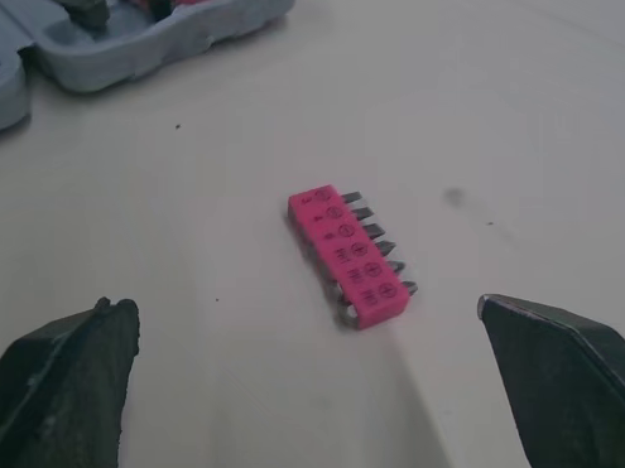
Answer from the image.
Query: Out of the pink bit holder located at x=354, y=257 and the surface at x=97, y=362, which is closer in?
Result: The surface at x=97, y=362 sits closer.
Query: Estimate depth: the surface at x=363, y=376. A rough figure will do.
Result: It's 13 cm away.
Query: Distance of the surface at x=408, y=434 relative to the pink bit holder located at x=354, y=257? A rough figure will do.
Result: approx 5 cm
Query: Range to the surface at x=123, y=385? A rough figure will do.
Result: Looks like 9 cm.
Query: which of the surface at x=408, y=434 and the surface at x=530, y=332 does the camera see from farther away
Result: It's the surface at x=408, y=434.
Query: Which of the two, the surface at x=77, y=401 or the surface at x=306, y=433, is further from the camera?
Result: That's the surface at x=306, y=433.
